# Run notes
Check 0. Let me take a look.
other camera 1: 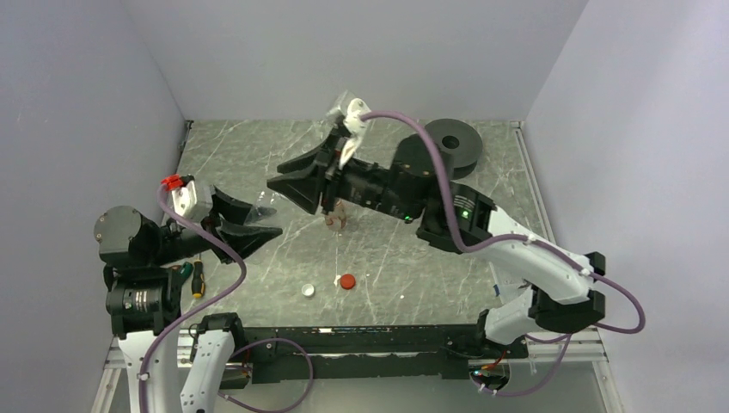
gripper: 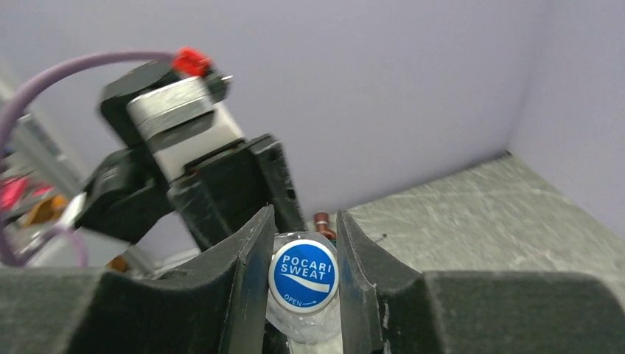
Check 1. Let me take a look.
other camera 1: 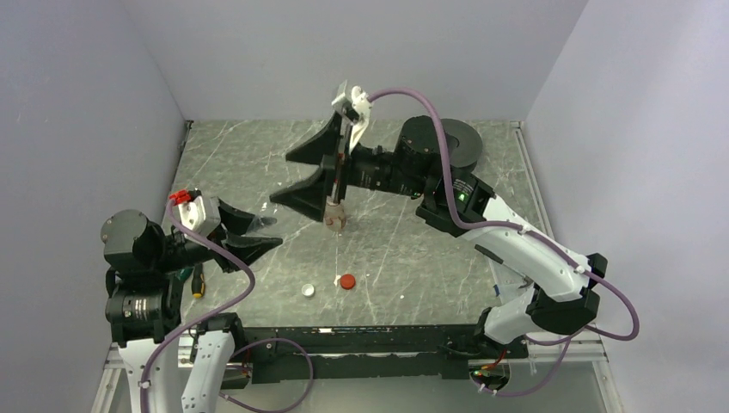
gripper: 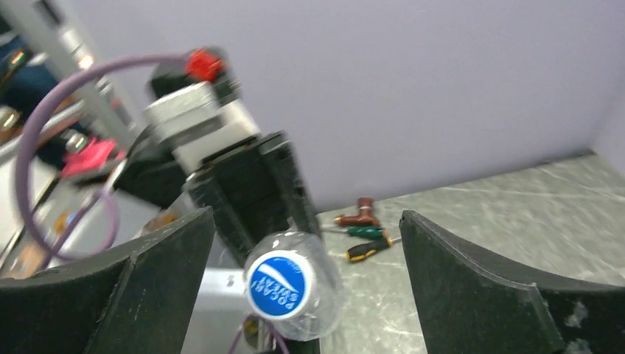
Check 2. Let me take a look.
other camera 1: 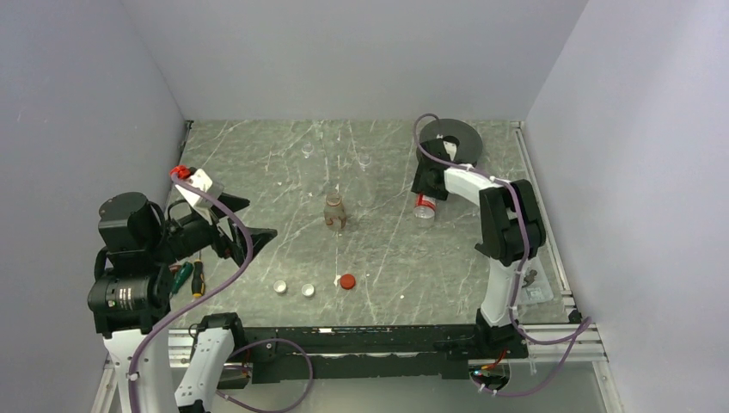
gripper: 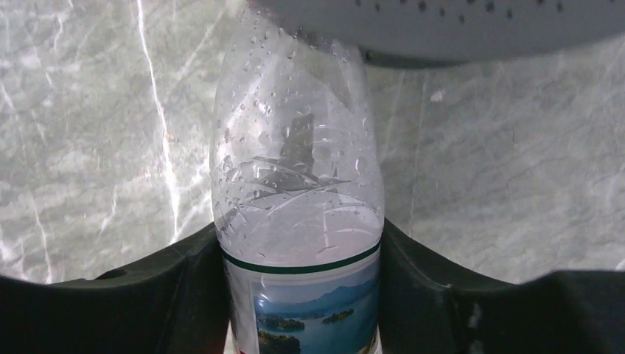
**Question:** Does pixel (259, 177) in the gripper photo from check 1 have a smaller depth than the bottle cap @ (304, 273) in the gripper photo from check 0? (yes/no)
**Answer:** No.

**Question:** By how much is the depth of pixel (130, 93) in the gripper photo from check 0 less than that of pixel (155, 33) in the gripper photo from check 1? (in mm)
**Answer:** 309mm.

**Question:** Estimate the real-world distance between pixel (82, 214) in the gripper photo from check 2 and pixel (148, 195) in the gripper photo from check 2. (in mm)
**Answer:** 40mm.

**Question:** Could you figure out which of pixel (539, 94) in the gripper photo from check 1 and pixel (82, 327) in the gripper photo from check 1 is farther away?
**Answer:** Pixel (539, 94) in the gripper photo from check 1.

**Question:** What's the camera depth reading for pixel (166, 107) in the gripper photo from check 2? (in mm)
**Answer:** 148mm.

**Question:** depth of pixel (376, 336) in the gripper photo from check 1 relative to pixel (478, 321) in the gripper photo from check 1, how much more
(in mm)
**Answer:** 499mm.

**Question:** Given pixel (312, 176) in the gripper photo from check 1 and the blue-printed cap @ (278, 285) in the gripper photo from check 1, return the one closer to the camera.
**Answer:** The blue-printed cap @ (278, 285) in the gripper photo from check 1.

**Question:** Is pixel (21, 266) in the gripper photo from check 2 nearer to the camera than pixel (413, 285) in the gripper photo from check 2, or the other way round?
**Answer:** Pixel (413, 285) in the gripper photo from check 2.

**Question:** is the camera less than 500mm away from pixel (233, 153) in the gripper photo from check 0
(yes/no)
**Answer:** Yes.

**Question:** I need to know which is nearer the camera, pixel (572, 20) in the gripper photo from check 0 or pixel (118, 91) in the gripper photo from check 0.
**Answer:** Pixel (118, 91) in the gripper photo from check 0.

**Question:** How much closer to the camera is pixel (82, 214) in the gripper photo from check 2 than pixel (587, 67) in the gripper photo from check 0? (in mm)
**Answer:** 462mm.

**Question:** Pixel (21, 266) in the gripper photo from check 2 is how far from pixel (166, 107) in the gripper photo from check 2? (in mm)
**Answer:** 132mm.

